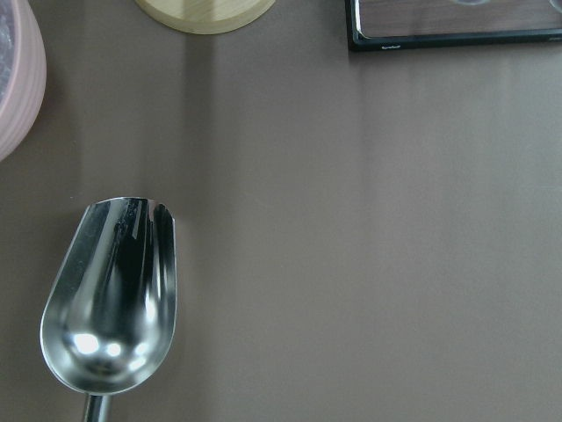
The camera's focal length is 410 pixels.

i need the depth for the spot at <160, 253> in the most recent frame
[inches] 12.7
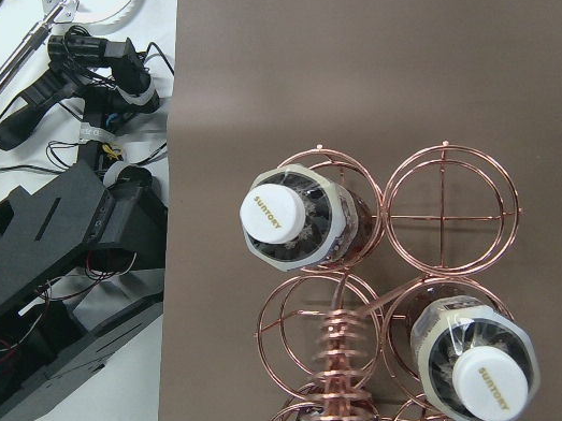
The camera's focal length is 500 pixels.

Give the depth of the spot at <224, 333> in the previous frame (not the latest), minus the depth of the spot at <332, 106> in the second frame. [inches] -5.5
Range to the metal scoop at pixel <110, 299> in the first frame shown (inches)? 12.3
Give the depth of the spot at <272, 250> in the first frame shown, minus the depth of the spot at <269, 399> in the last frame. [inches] -5.2
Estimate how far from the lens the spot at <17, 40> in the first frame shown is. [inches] 9.6
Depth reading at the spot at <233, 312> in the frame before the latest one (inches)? 13.3
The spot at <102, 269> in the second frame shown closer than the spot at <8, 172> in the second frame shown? Yes
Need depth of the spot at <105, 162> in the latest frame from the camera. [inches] 24.0
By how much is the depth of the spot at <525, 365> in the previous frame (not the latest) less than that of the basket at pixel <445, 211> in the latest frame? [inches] 4.2
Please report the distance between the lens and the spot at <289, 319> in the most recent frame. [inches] 18.7
